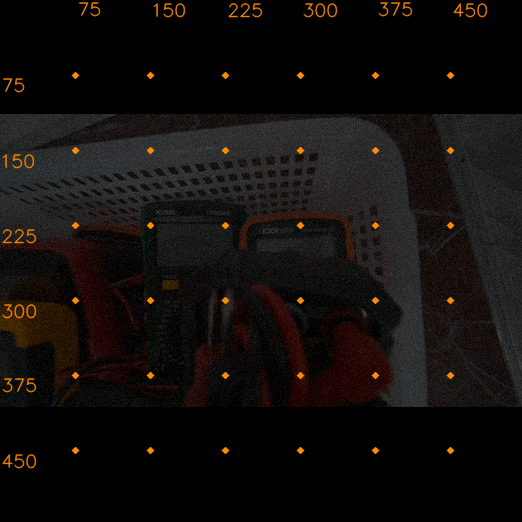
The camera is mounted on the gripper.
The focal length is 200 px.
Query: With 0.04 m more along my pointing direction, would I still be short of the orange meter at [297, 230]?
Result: Yes.
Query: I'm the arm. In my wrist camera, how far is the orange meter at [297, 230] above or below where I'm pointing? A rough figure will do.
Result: Go 0.05 m up.
